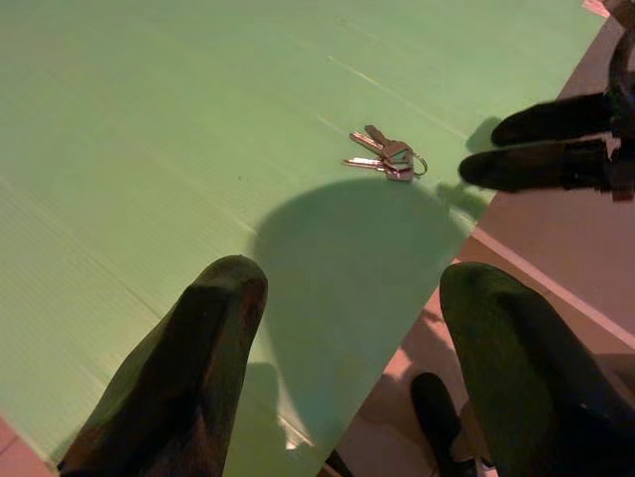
Is the spot at pixel [39, 251] nearer to the camera than the spot at pixel [183, 129], or the other way round? Answer in a sentence.
For the spot at pixel [183, 129] versus the spot at pixel [39, 251], closer to the camera is the spot at pixel [39, 251].

How far from the spot at pixel [170, 63] is the spot at pixel [183, 129]? Reply in plain English.
Straight-line distance, the spot at pixel [183, 129] to the spot at pixel [170, 63]: 7.3 cm.

Give the depth of the spot at pixel [170, 63] relative to the camera. Answer in a sentence.
In this image, the depth of the spot at pixel [170, 63] is roughly 32.4 cm.

Tell me if the spot at pixel [214, 95] is beyond 10 cm from the camera. Yes or no?
yes

What's the z-distance of the spot at pixel [469, 112] from the camera? Answer in a sentence.
From the viewpoint of this photo, the spot at pixel [469, 112] is 33.4 cm away.

what is distance of the spot at pixel [500, 81] to the camera
Answer in a sentence.
The camera is separated from the spot at pixel [500, 81] by 36.1 cm.

Say how far the spot at pixel [500, 81] is from the spot at pixel [99, 218]. Answer in a sentence.
The real-world distance between the spot at pixel [500, 81] and the spot at pixel [99, 218] is approximately 34.2 cm.

